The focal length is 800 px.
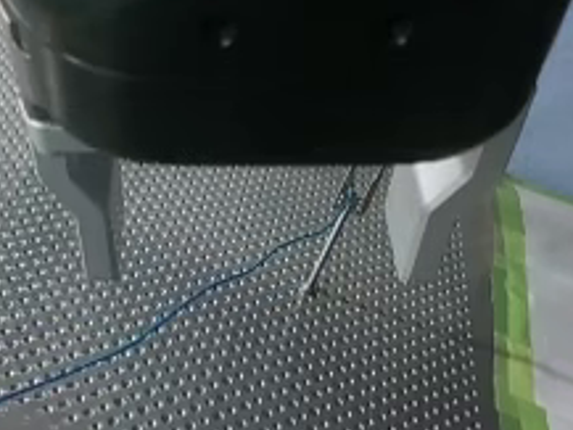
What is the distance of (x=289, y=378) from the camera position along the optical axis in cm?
71.2

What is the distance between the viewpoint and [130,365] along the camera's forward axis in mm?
661

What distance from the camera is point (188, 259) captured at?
2.602 feet

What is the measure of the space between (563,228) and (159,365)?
639 mm

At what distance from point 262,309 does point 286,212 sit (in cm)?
17.1

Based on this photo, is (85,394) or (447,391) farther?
(447,391)

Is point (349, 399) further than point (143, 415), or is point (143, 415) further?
point (349, 399)

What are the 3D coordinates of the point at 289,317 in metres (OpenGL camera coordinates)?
(0.002, -0.099, -0.775)

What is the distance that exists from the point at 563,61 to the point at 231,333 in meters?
0.923

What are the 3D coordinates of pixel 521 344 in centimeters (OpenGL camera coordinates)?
(24.2, -13.5, -86.6)

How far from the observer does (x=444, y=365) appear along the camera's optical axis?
2.621ft

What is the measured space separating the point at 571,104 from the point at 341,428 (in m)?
0.873

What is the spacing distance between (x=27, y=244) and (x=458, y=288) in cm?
46.5

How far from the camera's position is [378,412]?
71.7 centimetres

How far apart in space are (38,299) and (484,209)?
60.7 cm

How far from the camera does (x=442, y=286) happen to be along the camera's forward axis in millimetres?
901

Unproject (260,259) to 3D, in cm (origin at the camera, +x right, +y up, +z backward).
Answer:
(-2.7, -4.7, -83.1)

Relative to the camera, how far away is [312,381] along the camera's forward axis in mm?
721

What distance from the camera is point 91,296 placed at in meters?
0.706

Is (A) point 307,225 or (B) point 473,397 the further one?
(A) point 307,225

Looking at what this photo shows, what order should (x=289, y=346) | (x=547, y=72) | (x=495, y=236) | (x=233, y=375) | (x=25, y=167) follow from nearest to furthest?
(x=233, y=375) → (x=289, y=346) → (x=25, y=167) → (x=495, y=236) → (x=547, y=72)

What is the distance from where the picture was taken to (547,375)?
0.843 metres

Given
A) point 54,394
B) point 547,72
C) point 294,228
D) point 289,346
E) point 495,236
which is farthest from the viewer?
point 547,72
